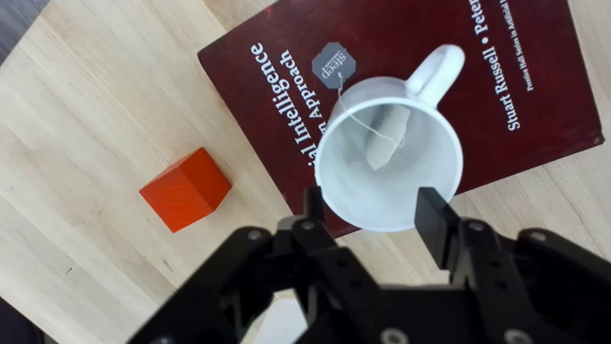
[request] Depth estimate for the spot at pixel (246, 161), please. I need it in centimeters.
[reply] 34.3 centimeters
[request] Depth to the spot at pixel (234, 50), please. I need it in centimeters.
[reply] 26.4 centimeters
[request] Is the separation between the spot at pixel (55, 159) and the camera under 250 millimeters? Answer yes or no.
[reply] no
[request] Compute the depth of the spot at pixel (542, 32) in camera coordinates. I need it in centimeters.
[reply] 23.2 centimeters
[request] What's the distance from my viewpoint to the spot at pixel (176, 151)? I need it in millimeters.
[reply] 349 millimeters
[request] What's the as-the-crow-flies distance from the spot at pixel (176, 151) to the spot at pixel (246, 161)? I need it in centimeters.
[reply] 7.2 centimeters
